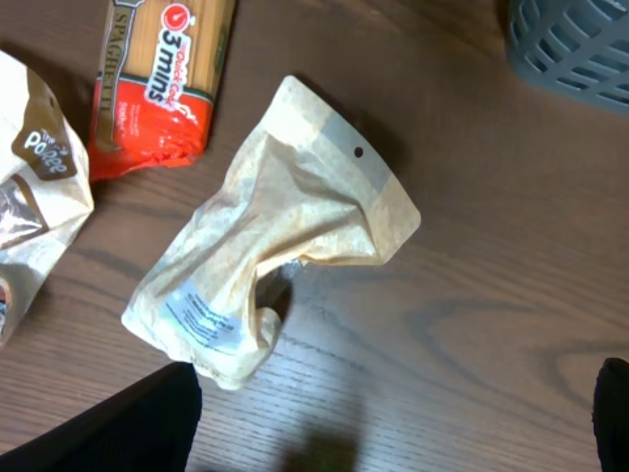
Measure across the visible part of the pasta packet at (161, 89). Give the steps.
True span ≈ 7.7 cm
Edge pixels: (98, 78), (212, 99)
Span in pixels = √((212 − 98)² + (99 − 78)²) = 116 px
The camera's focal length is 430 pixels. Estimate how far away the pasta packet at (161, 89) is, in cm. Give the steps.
Distance from the camera = focal length × true span / span in pixels = 430 × 7.7 / 116 = 28.5 cm
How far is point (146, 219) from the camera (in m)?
0.326
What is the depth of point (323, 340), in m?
0.335
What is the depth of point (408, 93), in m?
0.335
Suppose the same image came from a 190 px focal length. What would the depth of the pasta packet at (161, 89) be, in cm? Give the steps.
Distance from the camera = focal length × true span / span in pixels = 190 × 7.7 / 116 = 12.6 cm
